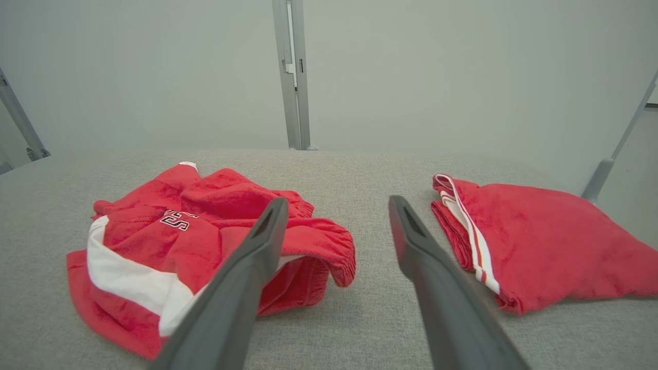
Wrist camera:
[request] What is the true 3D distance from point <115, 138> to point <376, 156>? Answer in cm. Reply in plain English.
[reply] From point <115, 138> to point <376, 156> it is 95.4 cm.
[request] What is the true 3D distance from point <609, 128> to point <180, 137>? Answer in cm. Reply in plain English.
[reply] From point <609, 128> to point <180, 137> it is 135.7 cm.
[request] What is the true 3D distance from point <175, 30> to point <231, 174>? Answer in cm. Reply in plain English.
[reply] From point <175, 30> to point <231, 174> it is 65.6 cm.
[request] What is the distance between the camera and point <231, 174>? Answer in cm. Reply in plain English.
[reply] Relative to the camera, point <231, 174> sits at a depth of 30.0 cm.
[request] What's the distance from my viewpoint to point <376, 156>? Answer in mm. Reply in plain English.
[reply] From the viewpoint of this photo, point <376, 156> is 467 mm away.
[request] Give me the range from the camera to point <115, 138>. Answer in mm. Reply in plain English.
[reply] Point <115, 138> sits 887 mm from the camera.
